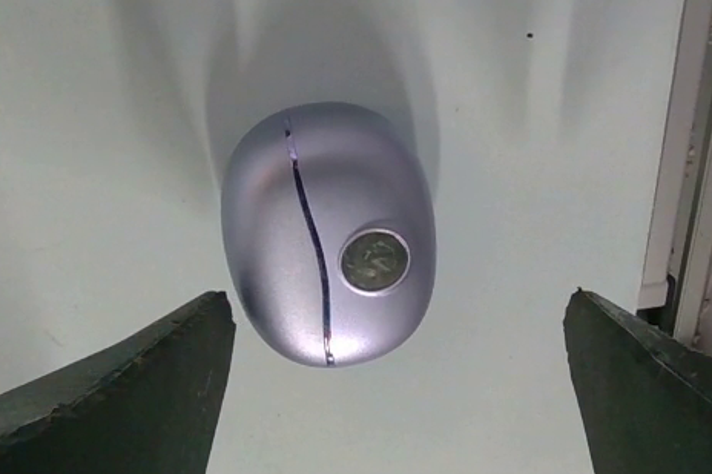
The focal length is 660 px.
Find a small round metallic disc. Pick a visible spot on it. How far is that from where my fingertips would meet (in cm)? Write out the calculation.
Where the fingertips would meet: at (397, 306), depth: about 14.9 cm
Small round metallic disc: at (373, 258), depth: about 14.4 cm
Ahead = object depth - fingertip depth = 14.4 - 14.9 = -0.5 cm
Right of the fingertips: about -0.5 cm
Down from the fingertips: about -1.1 cm
Straight-line distance = sqrt(ahead^2 + right^2 + down^2) = sqrt((-0.5)^2 + (-0.5)^2 + (-1.1)^2) = 1.3 cm
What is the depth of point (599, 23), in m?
0.16
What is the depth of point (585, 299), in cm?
13.7
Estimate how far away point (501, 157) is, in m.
0.17
